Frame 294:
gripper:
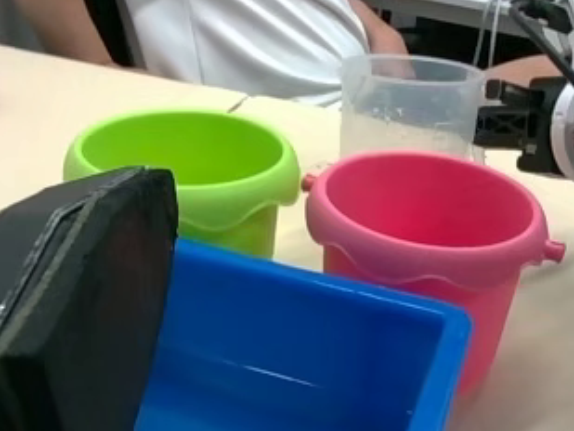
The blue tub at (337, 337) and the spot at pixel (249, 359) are 44 mm apart.
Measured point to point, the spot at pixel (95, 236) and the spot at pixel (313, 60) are 976 mm apart.
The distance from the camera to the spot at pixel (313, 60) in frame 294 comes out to 1022 mm.
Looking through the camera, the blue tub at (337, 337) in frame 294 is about 304 mm away.
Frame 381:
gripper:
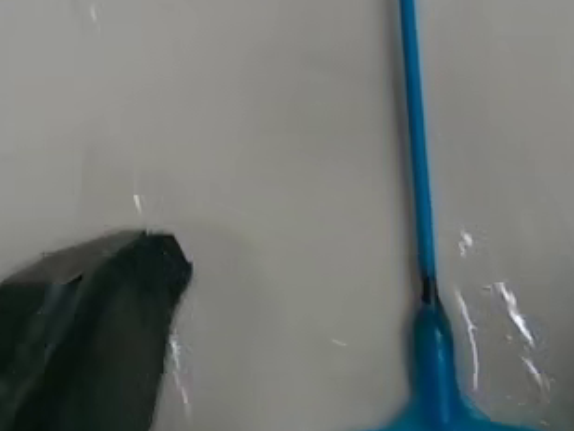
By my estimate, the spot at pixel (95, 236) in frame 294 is 73 mm from the camera.
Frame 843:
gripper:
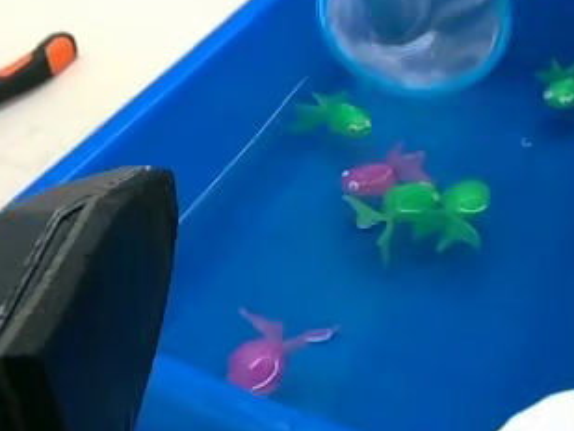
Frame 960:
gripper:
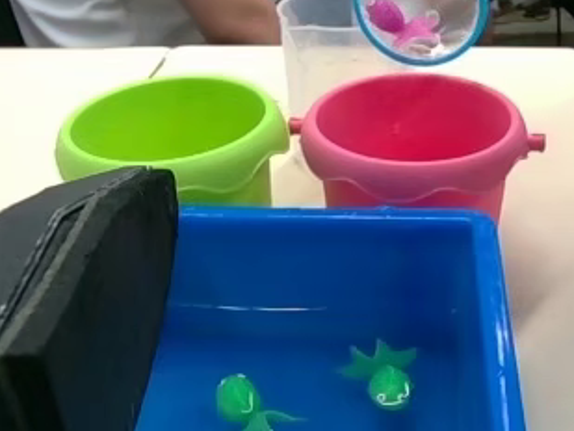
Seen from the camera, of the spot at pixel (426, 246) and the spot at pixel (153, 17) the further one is the spot at pixel (153, 17).
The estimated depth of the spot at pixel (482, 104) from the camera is 400 mm.
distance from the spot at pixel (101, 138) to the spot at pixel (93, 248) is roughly 354 mm
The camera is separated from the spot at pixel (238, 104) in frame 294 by 726 mm.
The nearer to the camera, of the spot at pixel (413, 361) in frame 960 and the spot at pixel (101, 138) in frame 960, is the spot at pixel (413, 361) in frame 960.
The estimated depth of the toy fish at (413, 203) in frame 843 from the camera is 288 mm.
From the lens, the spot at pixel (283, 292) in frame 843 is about 279 mm away.
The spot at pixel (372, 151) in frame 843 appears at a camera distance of 328 mm.
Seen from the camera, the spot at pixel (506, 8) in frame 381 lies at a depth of 107 mm.
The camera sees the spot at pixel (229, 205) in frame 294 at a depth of 340 mm.
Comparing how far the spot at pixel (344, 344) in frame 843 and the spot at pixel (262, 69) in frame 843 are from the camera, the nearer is the spot at pixel (344, 344) in frame 843.
